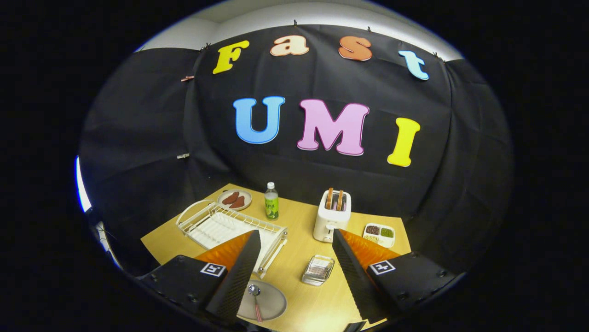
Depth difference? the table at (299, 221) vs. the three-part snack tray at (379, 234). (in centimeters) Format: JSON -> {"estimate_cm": 14.0}
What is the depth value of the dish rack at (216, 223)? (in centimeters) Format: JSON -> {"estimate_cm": 57.9}
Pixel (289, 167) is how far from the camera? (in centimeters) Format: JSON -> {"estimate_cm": 85.5}
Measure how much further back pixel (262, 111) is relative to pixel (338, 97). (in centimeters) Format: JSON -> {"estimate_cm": 11.2}
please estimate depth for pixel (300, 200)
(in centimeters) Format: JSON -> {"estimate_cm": 92.5}
